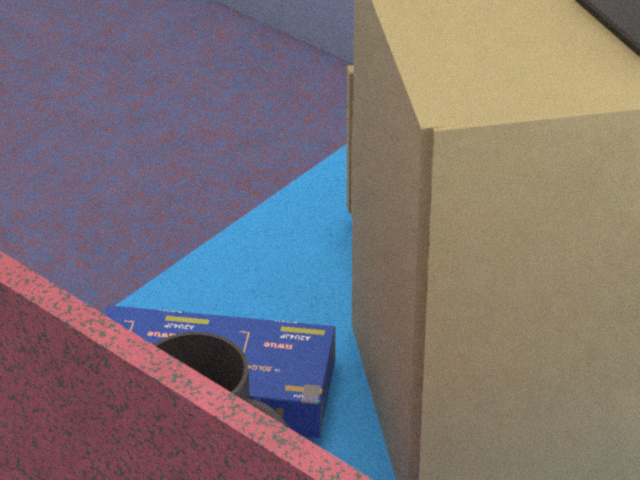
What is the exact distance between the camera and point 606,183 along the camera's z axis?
3.534ft

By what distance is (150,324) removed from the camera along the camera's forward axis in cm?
135.4

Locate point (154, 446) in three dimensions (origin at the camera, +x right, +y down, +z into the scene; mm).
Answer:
(-99, 124, 1030)

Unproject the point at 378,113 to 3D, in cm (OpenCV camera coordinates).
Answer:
(4.0, -8.6, 116.9)

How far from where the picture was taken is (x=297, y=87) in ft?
9.14

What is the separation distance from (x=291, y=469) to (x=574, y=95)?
0.30 metres

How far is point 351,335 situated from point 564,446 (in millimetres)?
240

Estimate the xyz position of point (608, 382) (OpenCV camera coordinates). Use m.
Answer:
(0.200, 0.099, 1.190)

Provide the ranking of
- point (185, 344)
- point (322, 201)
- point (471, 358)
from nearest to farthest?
point (471, 358)
point (185, 344)
point (322, 201)

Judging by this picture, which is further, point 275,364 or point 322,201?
point 322,201

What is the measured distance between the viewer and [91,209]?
2.54 m

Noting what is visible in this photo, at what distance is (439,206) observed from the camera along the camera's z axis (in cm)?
106.5

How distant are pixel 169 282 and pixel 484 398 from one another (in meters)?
0.37

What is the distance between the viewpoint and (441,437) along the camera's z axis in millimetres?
1195

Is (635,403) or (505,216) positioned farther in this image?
(635,403)

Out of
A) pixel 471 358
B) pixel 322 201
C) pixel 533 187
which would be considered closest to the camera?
pixel 533 187

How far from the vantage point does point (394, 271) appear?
1178 mm

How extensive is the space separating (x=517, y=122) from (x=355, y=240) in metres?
0.32

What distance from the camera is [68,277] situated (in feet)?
7.93

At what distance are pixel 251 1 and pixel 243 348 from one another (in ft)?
5.48

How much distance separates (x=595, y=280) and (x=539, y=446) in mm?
153

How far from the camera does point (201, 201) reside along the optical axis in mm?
2552
